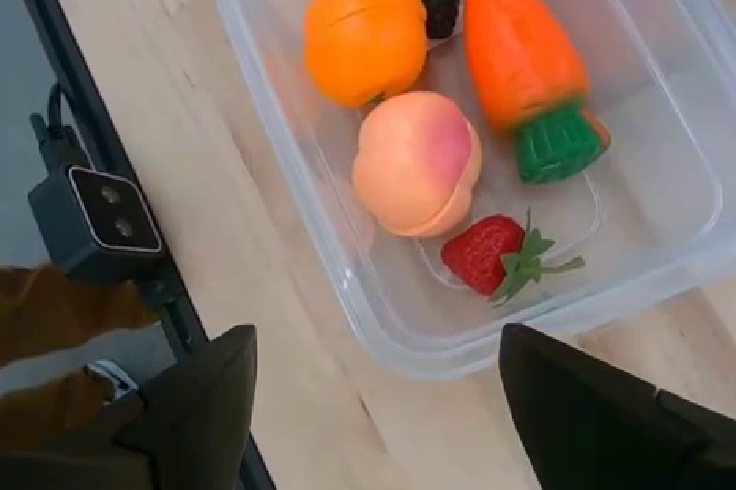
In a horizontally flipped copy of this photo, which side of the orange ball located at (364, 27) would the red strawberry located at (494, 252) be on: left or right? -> Left
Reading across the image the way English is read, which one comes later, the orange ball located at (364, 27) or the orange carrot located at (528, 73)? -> The orange carrot
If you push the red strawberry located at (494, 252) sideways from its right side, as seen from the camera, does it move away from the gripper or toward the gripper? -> Toward the gripper
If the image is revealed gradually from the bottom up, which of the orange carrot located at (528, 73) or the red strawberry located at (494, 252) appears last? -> The orange carrot
